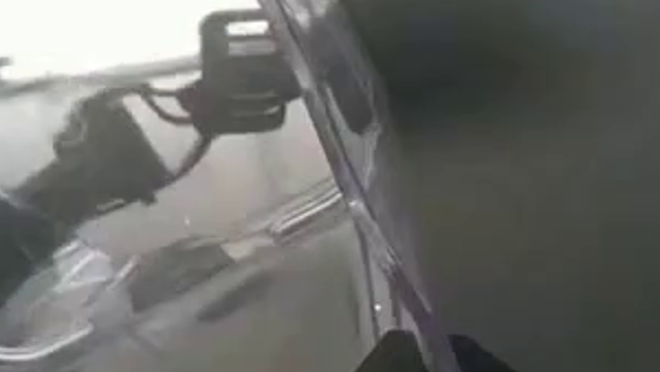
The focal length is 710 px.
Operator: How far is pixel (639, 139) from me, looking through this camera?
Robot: 7.2 inches or so.
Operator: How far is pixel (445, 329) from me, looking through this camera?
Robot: 8.1 inches or so.
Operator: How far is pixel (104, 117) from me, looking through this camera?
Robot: 7.0 inches or so.
